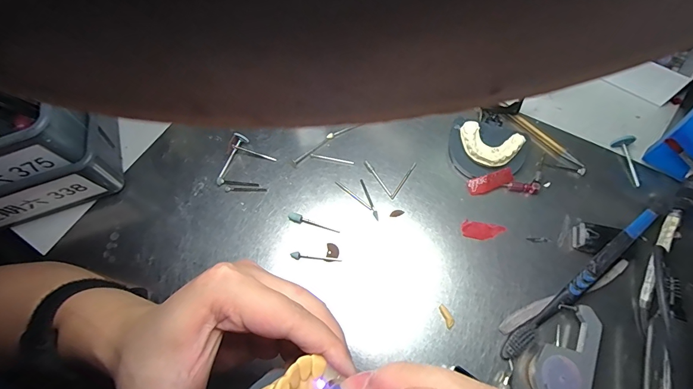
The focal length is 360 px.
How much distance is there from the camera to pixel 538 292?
0.29 meters

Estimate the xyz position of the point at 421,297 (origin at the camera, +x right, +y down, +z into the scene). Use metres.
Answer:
(0.062, 0.085, 0.299)

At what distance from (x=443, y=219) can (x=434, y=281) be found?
5.6cm

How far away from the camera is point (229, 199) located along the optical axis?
1.112 ft

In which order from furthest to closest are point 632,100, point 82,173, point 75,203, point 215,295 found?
point 632,100 > point 75,203 > point 82,173 > point 215,295

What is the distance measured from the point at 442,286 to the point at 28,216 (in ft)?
1.18

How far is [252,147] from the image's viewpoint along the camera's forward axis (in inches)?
14.26

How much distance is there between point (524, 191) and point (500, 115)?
0.08m

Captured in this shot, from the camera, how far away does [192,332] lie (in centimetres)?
17.3

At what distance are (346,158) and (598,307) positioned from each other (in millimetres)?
245

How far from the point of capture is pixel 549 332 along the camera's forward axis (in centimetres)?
27.9

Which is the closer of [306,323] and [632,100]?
[306,323]

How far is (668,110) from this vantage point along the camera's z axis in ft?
1.19

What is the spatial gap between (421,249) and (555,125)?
0.19 m

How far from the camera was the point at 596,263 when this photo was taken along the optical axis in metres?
0.28

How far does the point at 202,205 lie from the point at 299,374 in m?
0.22

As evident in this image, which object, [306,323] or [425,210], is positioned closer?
[306,323]

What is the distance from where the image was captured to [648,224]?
0.29 metres

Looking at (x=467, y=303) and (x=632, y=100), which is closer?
(x=467, y=303)

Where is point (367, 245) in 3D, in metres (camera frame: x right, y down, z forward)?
(0.019, 0.045, 0.319)

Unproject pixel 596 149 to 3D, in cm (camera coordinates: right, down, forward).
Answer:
(24.3, -4.4, 35.1)

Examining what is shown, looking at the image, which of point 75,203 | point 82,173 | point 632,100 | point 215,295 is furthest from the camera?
point 632,100

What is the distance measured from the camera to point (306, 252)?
315mm
